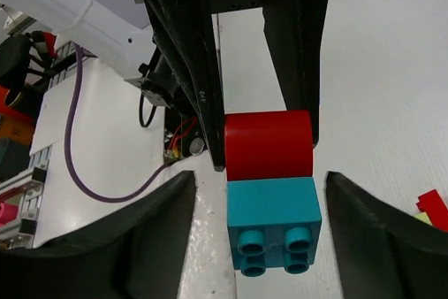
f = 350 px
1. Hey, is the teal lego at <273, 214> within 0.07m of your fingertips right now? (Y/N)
Y
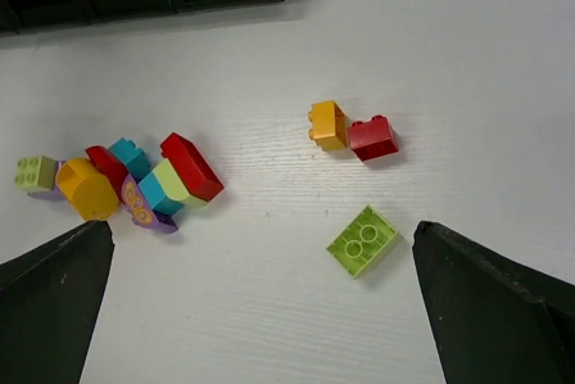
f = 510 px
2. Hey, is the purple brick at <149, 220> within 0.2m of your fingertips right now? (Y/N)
N
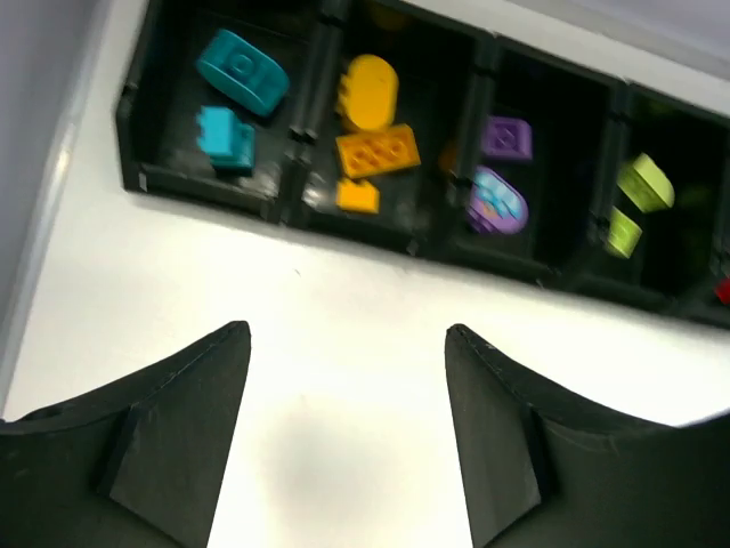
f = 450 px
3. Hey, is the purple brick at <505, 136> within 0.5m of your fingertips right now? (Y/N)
Y
